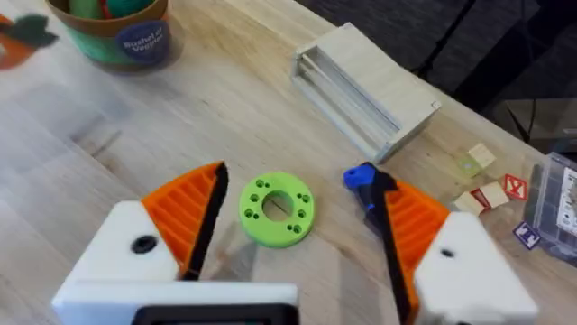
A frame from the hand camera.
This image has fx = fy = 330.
depth reading for the lime-green disc at column 277, row 208: 39.6 centimetres
camera-nearest of the point at column 240, row 71 and the point at column 101, row 135: the point at column 101, row 135
nearest pick (the point at column 422, row 32, the point at column 97, row 227): the point at column 97, row 227
